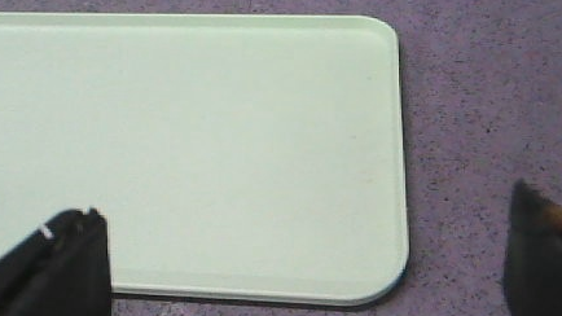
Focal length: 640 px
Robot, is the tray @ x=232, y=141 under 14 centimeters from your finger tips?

no

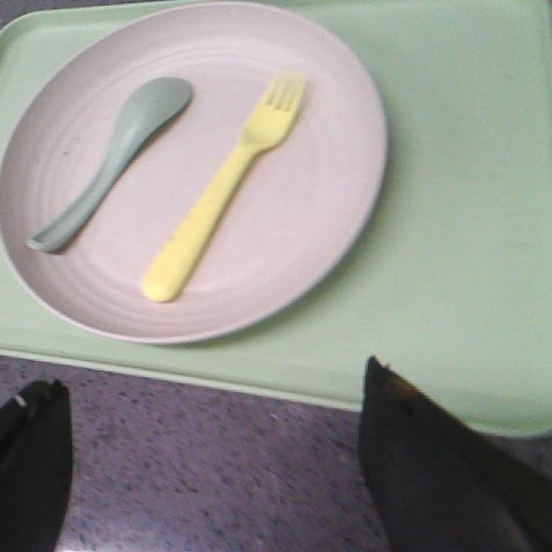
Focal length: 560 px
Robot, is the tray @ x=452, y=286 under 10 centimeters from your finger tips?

no

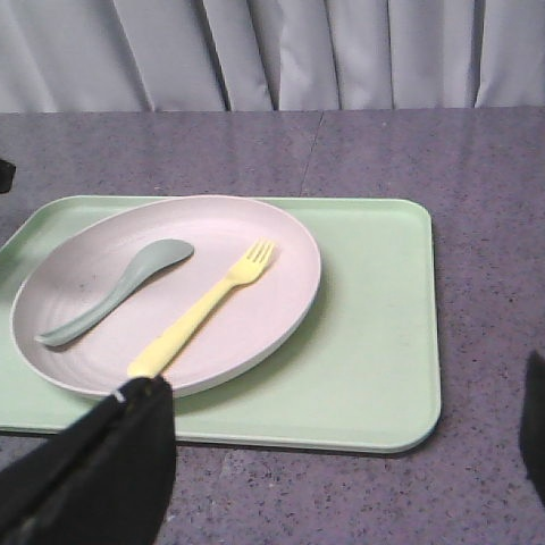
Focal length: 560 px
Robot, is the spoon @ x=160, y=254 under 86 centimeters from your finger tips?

yes

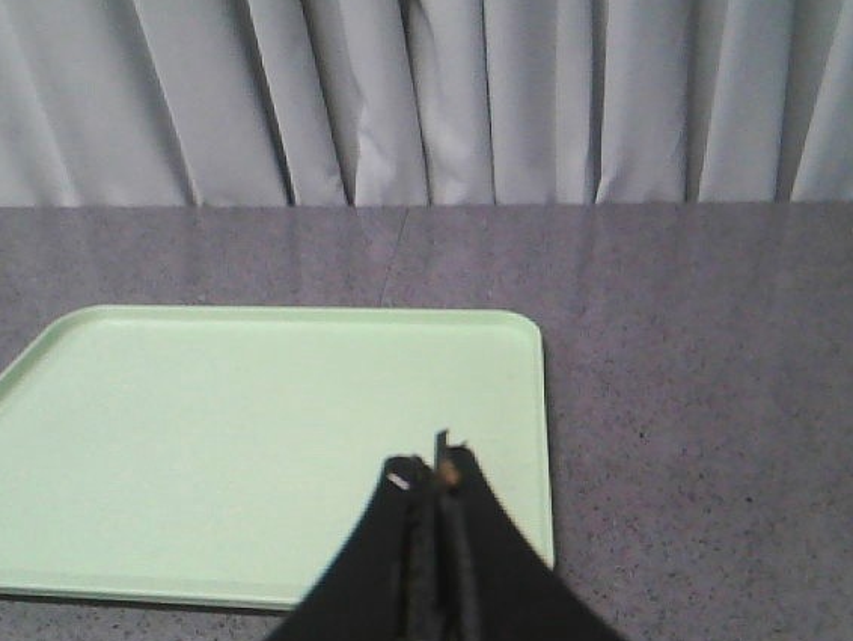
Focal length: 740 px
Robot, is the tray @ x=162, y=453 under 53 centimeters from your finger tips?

yes

